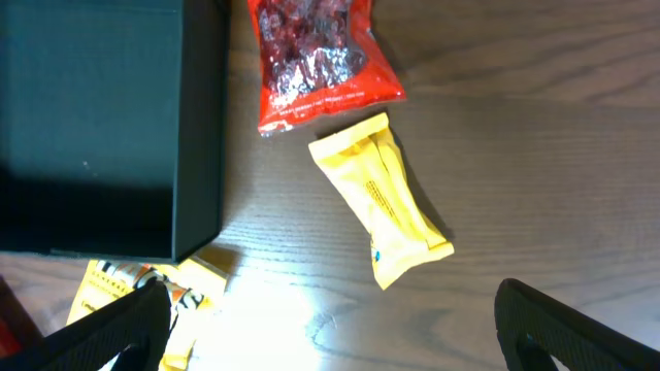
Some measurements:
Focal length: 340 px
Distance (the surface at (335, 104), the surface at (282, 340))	0.203 m.
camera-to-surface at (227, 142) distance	0.272 m.
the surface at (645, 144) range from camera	0.270 m.
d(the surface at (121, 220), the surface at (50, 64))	0.136 m.
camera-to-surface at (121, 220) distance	0.276 m.
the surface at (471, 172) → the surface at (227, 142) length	0.201 m.
